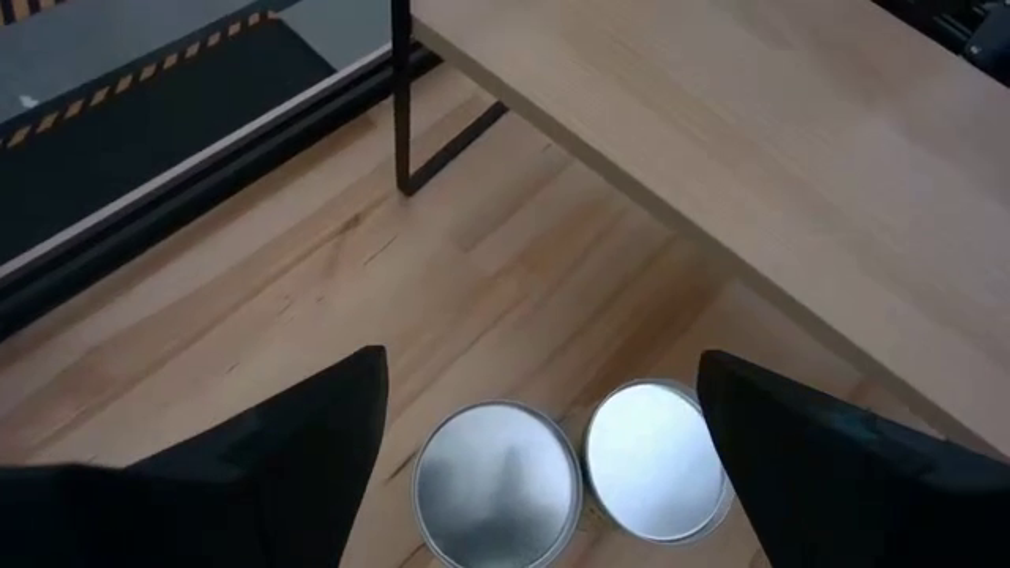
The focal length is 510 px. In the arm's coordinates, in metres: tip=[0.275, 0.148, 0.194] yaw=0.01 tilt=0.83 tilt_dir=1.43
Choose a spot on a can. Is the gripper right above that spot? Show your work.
Can: pixel (496, 467)
Spot straight below the gripper: (490, 457)
Offset right in the picture: about 0.003 m
Offset up in the picture: about -0.004 m
Picture right, in the arm's axes = (cos(yaw), sin(yaw)) = (cos(0.01), sin(0.01)) = (1.000, 0.010)
Picture up, in the arm's axes = (-sin(yaw), cos(yaw)) = (-0.010, 1.000)
Move = offset right * picture right + offset up * picture up = 0.003 * (1.000, 0.010) + (-0.004) * (-0.010, 1.000) = (0.003, -0.004) m
New position = tip + move = (0.275, 0.148) + (0.003, -0.004) = (0.278, 0.144) m
Distance to move = sqrt(0.003^2 + (-0.004)^2) = 0.005 m
Lined up (within 0.02 m)? 0.005 < 0.02, so yes
